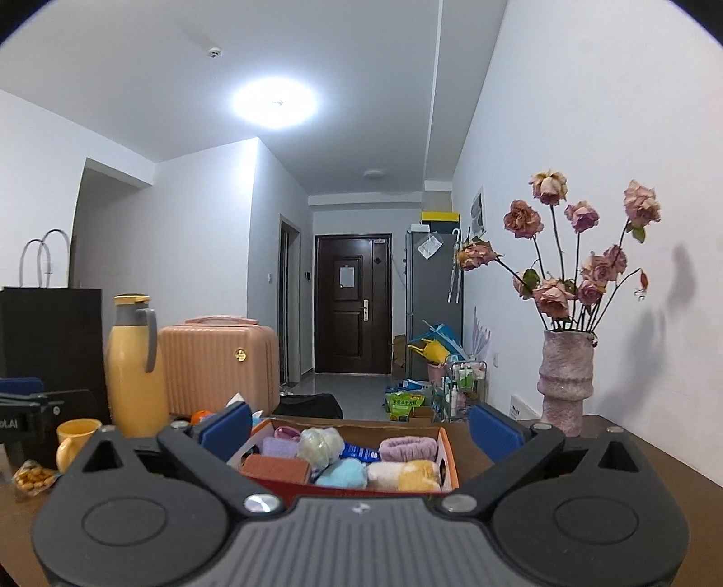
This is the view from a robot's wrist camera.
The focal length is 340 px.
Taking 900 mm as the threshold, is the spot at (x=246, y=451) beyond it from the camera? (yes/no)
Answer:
No
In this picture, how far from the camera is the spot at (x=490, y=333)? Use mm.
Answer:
2095 mm
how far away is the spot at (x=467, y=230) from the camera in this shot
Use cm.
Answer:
273.9 cm
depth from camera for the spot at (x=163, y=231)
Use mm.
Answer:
2935 mm
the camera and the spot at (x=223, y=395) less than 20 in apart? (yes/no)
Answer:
No
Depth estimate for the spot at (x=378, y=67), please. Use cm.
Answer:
183.6 cm
